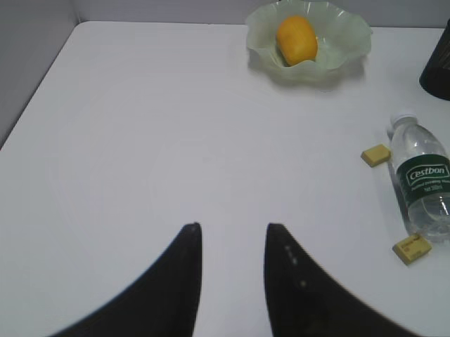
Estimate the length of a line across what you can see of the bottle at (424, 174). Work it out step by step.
Physical span: about 16.0 cm
Endpoints: (405, 114), (445, 240)
Span in the image = sqrt((445 - 405)^2 + (240 - 114)^2) = 132 px
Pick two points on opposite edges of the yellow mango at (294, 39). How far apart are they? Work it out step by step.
Physical span: about 6.1 cm
Endpoints: (278, 44), (314, 34)
Span in the image = sqrt((314 - 278)^2 + (44 - 34)^2) = 37 px
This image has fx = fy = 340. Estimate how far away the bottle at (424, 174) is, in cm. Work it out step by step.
Depth = focal length * physical span / span in the image = 340 * 16.0 / 132 = 41.2 cm
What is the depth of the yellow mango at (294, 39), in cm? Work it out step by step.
Depth = focal length * physical span / span in the image = 340 * 6.1 / 37 = 56.1 cm
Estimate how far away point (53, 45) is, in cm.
59.9
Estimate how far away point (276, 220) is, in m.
0.40
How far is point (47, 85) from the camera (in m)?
0.55
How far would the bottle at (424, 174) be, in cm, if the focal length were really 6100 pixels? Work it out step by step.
Depth = focal length * physical span / span in the image = 6100 * 16.0 / 132 = 739.4 cm
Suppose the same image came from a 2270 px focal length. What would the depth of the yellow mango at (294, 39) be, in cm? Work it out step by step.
Depth = focal length * physical span / span in the image = 2270 * 6.1 / 37 = 374.2 cm
